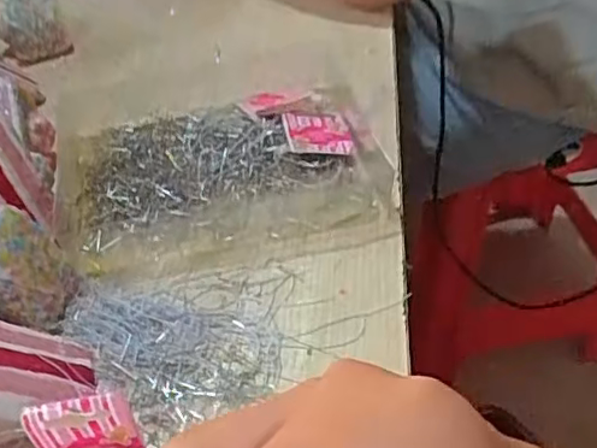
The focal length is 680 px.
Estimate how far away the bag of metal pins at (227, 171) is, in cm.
46.1
